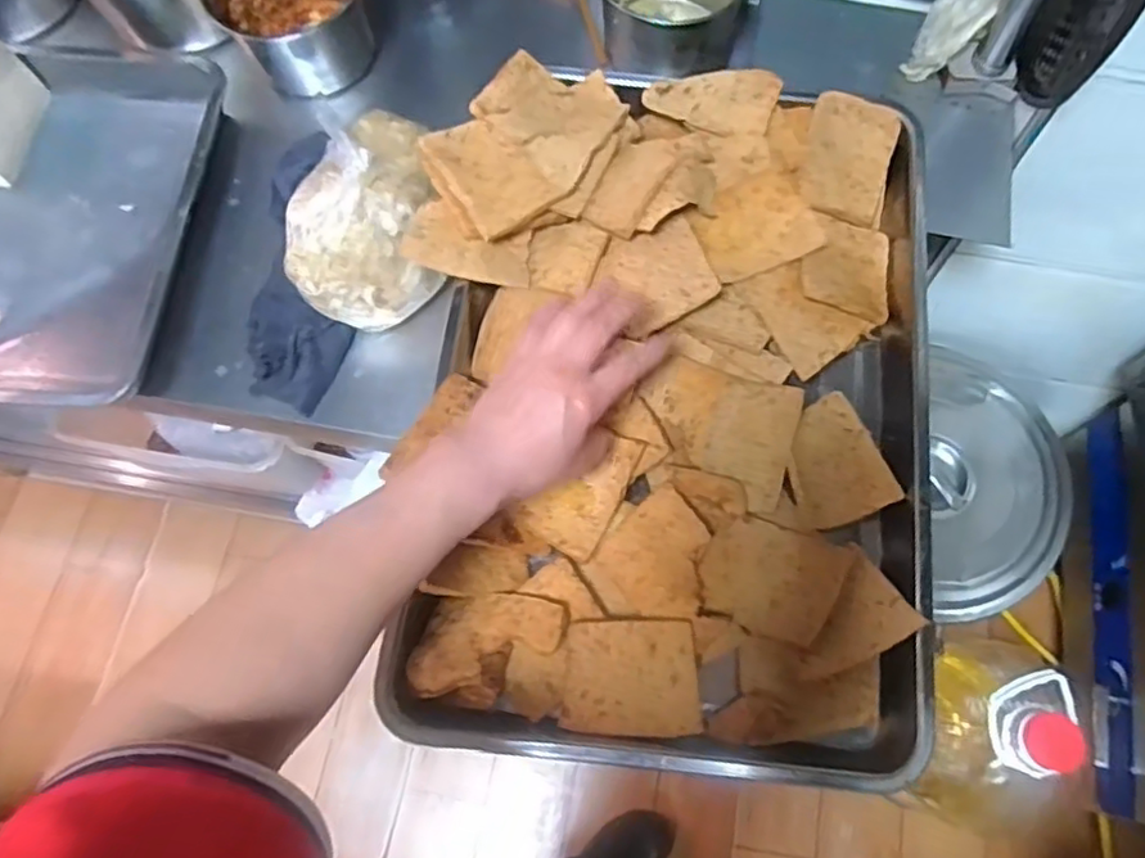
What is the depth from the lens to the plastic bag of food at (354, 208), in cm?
69.1
